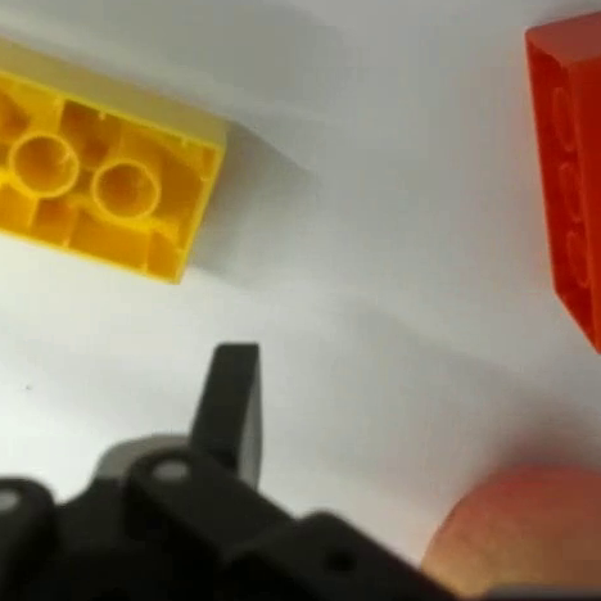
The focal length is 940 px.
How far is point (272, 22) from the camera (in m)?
0.193
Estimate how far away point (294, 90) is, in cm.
20.0
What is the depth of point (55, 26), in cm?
18.9
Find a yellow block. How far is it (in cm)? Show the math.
Position in the image: (19, 141)
Opposite edges: (10, 233), (64, 62)
Size in pixels = √((64 − 10)² + (233 − 62)²) = 179 px
Physical size ≈ 3.5 cm
Distance from the camera = focal length × physical size ÷ size in pixels = 940 × 3.5 ÷ 179 = 18.4 cm
